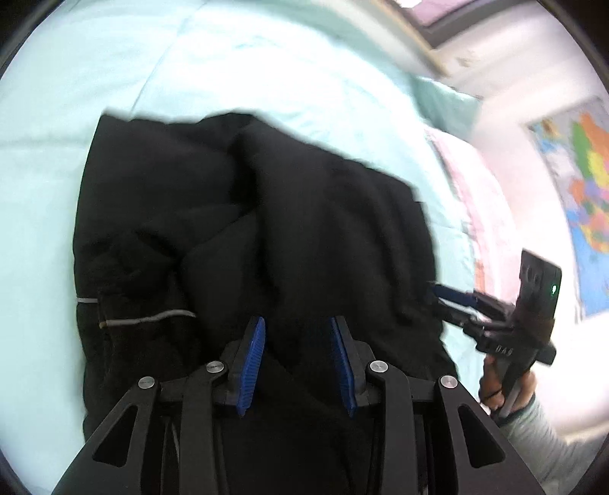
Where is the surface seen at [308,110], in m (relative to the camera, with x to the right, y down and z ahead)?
(0.014, -0.236, 0.316)

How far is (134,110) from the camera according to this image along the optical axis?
16.2cm

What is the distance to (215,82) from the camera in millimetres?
226

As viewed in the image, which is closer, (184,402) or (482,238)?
(184,402)

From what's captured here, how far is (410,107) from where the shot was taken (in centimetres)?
62.1

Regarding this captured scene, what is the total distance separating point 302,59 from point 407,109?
43.8 cm

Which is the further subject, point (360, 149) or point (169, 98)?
point (360, 149)

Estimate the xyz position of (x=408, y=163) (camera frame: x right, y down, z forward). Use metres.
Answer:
(0.259, -0.233, 0.486)

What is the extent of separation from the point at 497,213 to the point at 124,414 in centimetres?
95.5

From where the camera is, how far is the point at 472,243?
0.618m

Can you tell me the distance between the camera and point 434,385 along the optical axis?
0.068 m

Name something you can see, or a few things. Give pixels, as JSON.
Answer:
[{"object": "black jacket", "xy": [267, 237]}, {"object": "pale mint bedspread", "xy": [45, 171]}, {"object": "light grey sleeve", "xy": [541, 438]}, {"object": "coloured map", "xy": [586, 182]}]

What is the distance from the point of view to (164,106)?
0.183 m

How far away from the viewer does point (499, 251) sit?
581mm

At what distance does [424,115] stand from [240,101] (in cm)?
78.6

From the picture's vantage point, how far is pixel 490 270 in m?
0.580

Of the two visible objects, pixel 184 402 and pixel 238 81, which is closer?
pixel 184 402

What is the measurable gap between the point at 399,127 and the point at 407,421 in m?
0.658
